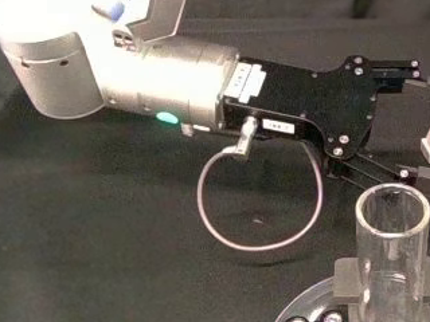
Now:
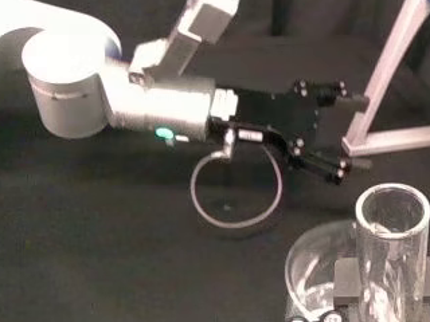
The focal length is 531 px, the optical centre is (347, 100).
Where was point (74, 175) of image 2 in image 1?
[86, 165]
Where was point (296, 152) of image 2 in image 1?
[336, 152]
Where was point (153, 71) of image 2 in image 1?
[142, 30]
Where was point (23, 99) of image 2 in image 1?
hidden
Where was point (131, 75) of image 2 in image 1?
[115, 36]
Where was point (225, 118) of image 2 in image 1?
[243, 100]
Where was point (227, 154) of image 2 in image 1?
[242, 150]
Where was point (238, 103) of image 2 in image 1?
[265, 82]
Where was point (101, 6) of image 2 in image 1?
out of view
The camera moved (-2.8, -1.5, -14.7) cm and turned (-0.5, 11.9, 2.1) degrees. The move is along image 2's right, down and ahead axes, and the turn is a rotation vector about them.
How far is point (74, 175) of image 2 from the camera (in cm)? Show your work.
In image 1: (86, 165)
Lens distortion: small
Without the rotation = (86, 165) rotated by (0.5, -11.9, -2.1) degrees = (-65, 182)
Disparity in x = -65 - 74 = -139 px
Pixels from centre = -65 - 347 = -412 px
Depth = (focal length * move right - pixels from centre * move ahead) / disparity = (531 * (-2.8) - (-412) * (-14.7)) / (-139) = (-1486.8 - 6056.4) / (-139) = -7543.2 / (-139) = 54.3 cm
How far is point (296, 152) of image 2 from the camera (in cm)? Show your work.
In image 1: (336, 152)
Lens distortion: small
Without the rotation = (336, 152) rotated by (0.5, -11.9, -2.1) degrees = (226, 151)
Disparity in x = 226 - 296 = -70 px
Pixels from centre = 226 - 347 = -121 px
Depth = (focal length * move right - pixels from centre * move ahead) / disparity = (531 * (-2.8) - (-121) * (-14.7)) / (-70) = (-1486.8 - 1778.7) / (-70) = -3265.5 / (-70) = 46.6 cm
